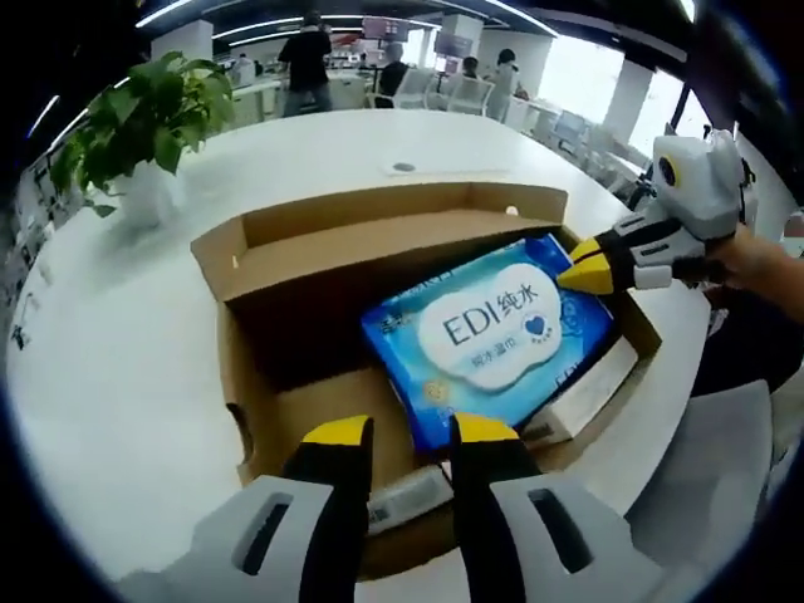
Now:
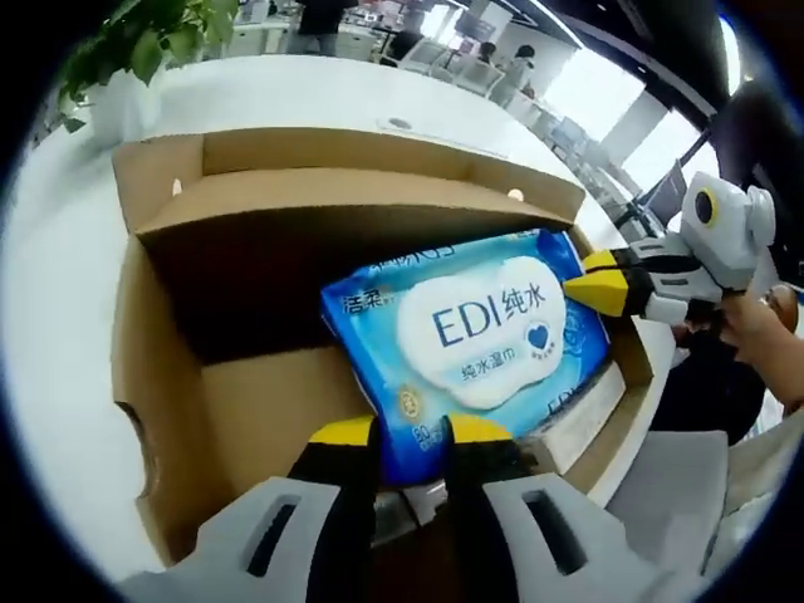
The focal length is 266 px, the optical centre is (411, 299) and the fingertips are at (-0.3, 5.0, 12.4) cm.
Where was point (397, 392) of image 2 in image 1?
[423, 384]
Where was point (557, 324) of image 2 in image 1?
[552, 313]
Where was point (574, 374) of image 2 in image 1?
[577, 352]
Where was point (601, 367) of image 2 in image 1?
[606, 341]
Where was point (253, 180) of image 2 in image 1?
[293, 248]
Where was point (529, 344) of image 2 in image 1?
[527, 333]
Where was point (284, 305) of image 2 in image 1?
[337, 336]
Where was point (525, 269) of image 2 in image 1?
[516, 274]
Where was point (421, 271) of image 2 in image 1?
[432, 293]
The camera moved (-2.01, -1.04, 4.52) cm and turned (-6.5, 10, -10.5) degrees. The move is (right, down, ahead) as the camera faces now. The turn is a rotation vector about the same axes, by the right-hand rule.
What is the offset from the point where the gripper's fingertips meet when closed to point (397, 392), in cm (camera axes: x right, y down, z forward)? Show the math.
Same point in image 1: (423, 384)
Lens distortion: small
Corrected for the turn = (423, 384) rotated by (6.5, -10, 10.5) degrees = (364, 349)
Shift in y = 349 - 392 = -43 px
Pixels from centre = 349 - 299 = 50 px
Depth = (focal length * move down - pixels from centre * move ahead) / shift = (266 * (-1.04) - 50 * 4.52) / (-43) = (-276.64 - 226) / (-43) = -502.64 / (-43) = 11.7 cm
Right of the camera ~ -0.6 cm
Down from the camera ~ 4.3 cm
Offset = (right, down, depth) - fingertips = (-0.6, 4.3, 11.7) - (-0.3, 5.0, 12.4) = (-0.3, -0.7, -0.7) cm
Between the fingers? yes
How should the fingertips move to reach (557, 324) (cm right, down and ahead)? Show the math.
Same point in image 1: (552, 313)
Lens distortion: significant, but it mostly cancels in the depth
Corrected for the turn = (552, 313) rotated by (6.5, -10, 10.5) degrees = (495, 303)
Shift in x = 495 - 557 = -62 px
Pixels from centre = 495 - 411 = 84 px
Depth = (focal length * move right - pixels from centre * move ahead) / shift = (266 * (-2.01) - 84 * 4.52) / (-62) = (-534.66 - 379.68) / (-62) = -914.34 / (-62) = 14.7 cm
Right of the camera ~ 9.0 cm
Down from the camera ~ 1.6 cm
Offset = (right, down, depth) - fingertips = (9.0, 1.6, 14.7) - (-0.3, 5.0, 12.4) = (9.3, -3.4, 2.3) cm
Between the fingers? no
